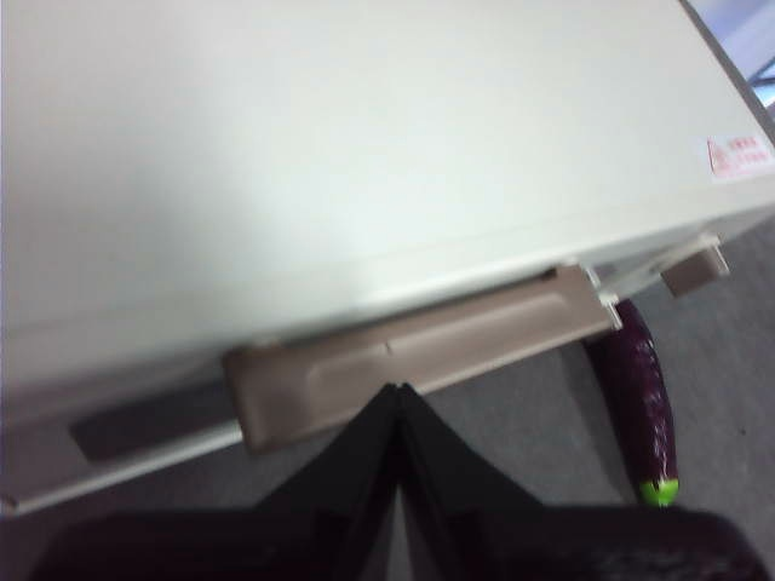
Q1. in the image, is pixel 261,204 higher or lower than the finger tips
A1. In the image, pixel 261,204 appears higher than the finger tips.

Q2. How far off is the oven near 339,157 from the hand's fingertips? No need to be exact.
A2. About 9 cm from the oven near 339,157.

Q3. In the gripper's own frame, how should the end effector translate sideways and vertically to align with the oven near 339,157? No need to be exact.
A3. Go 2 cm left and 5 cm up.

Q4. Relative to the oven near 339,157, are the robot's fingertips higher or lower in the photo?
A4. The robot's fingertips are lower in the photo.

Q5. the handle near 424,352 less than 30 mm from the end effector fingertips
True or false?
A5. false

